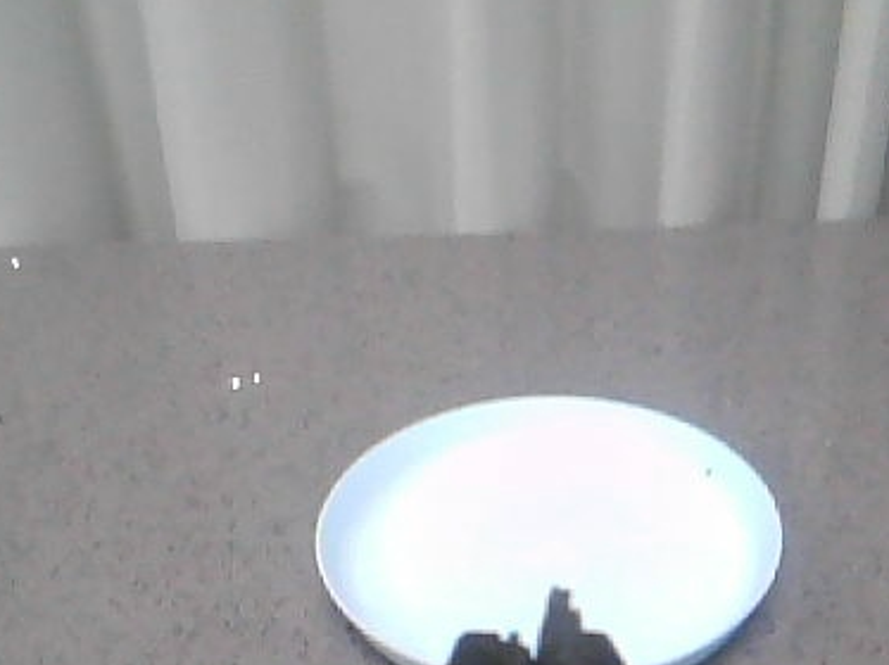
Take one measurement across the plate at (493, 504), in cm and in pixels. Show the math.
Physical size ≈ 18.4 cm
Edges: (317, 531), (780, 546)
Size in the image = √((780 - 317)² + (546 - 531)²) = 463 px
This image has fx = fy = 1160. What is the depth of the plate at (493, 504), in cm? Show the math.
Depth = focal length × physical size / size in the image = 1160 × 18.4 / 463 = 46.1 cm
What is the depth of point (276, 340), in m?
0.641
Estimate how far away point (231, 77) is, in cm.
69.5
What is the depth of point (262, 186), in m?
0.735
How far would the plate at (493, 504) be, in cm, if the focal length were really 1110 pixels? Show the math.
Depth = focal length × physical size / size in the image = 1110 × 18.4 / 463 = 44.1 cm
